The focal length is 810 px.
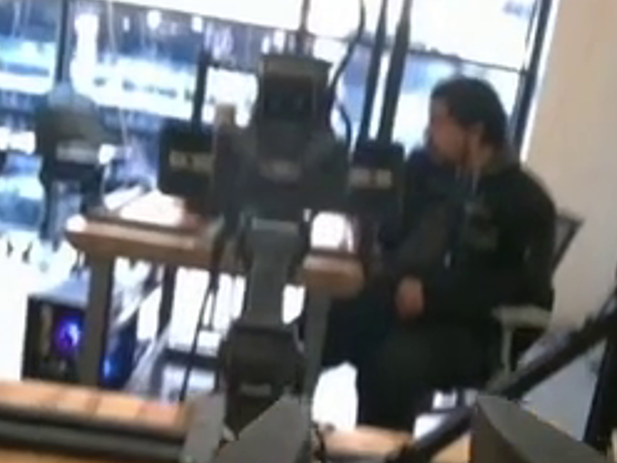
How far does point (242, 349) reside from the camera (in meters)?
0.775

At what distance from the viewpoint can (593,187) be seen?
4.231 m

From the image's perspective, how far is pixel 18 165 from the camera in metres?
4.451

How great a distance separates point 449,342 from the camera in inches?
89.17

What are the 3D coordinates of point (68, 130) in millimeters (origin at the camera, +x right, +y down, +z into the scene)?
(-1214, -502, 4159)

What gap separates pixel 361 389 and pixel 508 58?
2.678 metres

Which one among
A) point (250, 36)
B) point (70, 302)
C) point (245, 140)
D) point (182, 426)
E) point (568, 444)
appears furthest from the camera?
point (250, 36)

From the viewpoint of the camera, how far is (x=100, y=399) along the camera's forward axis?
3.159ft

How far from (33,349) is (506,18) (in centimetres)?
302.9

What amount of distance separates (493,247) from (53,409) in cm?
164.3

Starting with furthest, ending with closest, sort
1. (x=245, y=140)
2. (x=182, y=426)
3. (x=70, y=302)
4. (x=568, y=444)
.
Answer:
(x=70, y=302) → (x=182, y=426) → (x=245, y=140) → (x=568, y=444)

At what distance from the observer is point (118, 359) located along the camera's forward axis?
8.838 feet

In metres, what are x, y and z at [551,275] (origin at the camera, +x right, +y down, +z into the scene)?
(0.728, 0.133, 2.401)

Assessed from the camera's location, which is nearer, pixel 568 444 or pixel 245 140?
pixel 568 444

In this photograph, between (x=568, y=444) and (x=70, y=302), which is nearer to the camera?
(x=568, y=444)

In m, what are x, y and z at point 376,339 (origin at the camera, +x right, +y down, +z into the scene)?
(0.199, 0.318, 2.328)

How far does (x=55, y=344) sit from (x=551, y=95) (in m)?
2.864

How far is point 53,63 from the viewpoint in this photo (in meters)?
4.603

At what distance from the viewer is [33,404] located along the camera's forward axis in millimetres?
890

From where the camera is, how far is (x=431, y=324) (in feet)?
7.509

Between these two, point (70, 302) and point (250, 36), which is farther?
point (250, 36)

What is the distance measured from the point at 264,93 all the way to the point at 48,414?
0.456 metres

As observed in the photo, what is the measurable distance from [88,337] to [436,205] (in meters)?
1.074
